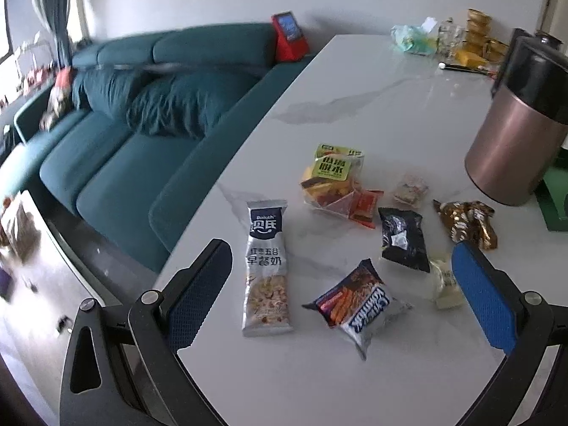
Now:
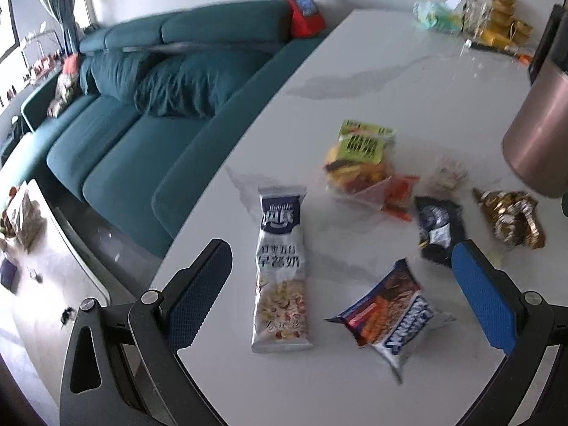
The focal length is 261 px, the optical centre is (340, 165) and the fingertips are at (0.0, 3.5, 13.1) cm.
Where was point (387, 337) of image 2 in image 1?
[351, 318]
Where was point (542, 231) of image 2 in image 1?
[494, 235]
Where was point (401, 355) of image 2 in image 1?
[363, 334]
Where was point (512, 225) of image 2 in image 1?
[464, 230]
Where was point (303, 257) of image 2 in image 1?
[284, 258]
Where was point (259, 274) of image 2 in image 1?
[249, 271]
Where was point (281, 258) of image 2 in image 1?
[266, 258]
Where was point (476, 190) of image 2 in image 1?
[436, 201]
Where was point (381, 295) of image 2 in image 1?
[347, 286]
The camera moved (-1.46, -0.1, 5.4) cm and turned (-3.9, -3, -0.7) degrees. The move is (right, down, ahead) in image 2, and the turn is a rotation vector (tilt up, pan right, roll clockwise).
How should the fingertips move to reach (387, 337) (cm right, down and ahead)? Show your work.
In image 1: (351, 318)
Lens distortion: too large to triangulate
Depth by eye: about 15.0 cm
Right of the camera: about 3.3 cm
Down from the camera: about 11.9 cm
Offset = (right, down, depth) - fingertips = (3.3, 11.9, 15.0) - (0.0, 3.5, 13.1) = (3.3, 8.4, 1.9) cm
Would closing now pinch that exact spot? no
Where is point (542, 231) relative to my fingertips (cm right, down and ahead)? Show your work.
In image 1: (494, 235)
Lens distortion: too large to triangulate
Depth by eye: about 20.3 cm
Right of the camera: about 20.9 cm
Down from the camera: about 6.8 cm
Offset = (right, down, depth) - fingertips = (20.9, 6.8, 20.3) - (0.0, 3.5, 13.1) = (20.9, 3.3, 7.2) cm
Would closing now pinch that exact spot? no
